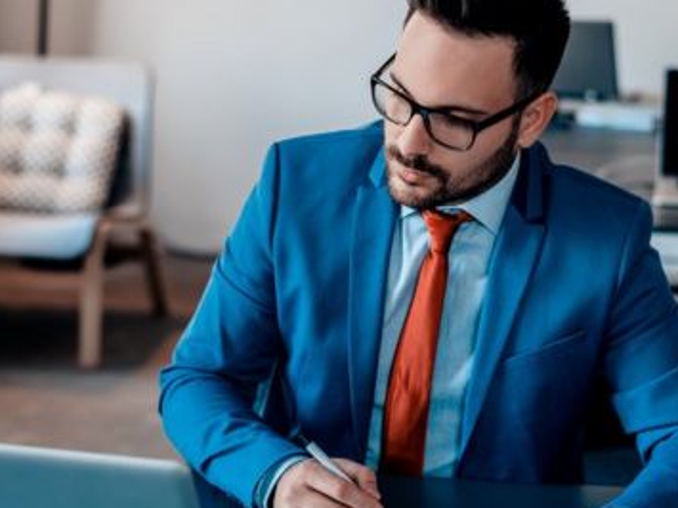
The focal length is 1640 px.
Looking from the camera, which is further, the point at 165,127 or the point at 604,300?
the point at 165,127

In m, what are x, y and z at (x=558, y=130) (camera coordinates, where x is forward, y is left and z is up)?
(4.32, -0.58, 0.32)

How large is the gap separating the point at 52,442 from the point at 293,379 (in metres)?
2.21

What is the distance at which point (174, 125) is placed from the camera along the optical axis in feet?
19.5

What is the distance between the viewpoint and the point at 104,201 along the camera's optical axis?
197 inches

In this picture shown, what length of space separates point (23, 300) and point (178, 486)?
4.18 meters

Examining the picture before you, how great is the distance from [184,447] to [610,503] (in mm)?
506

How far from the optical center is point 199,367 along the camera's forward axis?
2065mm

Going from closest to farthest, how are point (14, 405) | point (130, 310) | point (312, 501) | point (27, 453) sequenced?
point (27, 453) < point (312, 501) < point (14, 405) < point (130, 310)

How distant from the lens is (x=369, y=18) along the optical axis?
5719mm

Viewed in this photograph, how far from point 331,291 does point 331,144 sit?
209 mm

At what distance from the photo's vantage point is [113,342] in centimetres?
505

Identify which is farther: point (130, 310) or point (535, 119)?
point (130, 310)

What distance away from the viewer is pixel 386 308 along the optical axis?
6.83 feet

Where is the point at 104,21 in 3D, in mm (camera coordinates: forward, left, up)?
(5874, 835, 825)

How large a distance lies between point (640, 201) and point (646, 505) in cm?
48

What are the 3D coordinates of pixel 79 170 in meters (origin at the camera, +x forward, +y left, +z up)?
(4.99, 0.78, 0.25)

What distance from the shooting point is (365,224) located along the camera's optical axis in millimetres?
2081

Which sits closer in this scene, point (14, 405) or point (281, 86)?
point (14, 405)

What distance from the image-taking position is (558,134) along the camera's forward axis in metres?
4.28

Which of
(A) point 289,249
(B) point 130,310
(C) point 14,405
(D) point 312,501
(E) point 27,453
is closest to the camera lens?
(E) point 27,453

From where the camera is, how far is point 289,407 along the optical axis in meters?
2.15

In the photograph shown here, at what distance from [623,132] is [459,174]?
2490 millimetres
